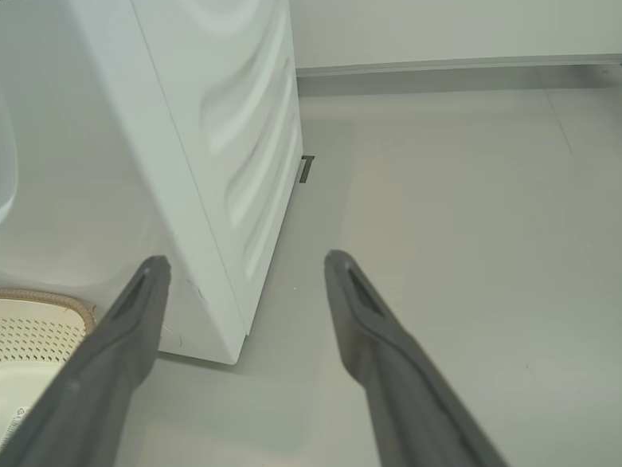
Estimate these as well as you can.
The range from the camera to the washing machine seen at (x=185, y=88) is 28.5 cm.
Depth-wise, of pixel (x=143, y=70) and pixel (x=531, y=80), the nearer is pixel (x=143, y=70).
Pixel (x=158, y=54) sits 24.4 cm from the camera.
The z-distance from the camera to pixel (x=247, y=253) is 46.9 cm.
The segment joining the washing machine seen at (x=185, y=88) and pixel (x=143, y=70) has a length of 5.6 cm.
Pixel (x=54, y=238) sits 32.6 cm from the camera.
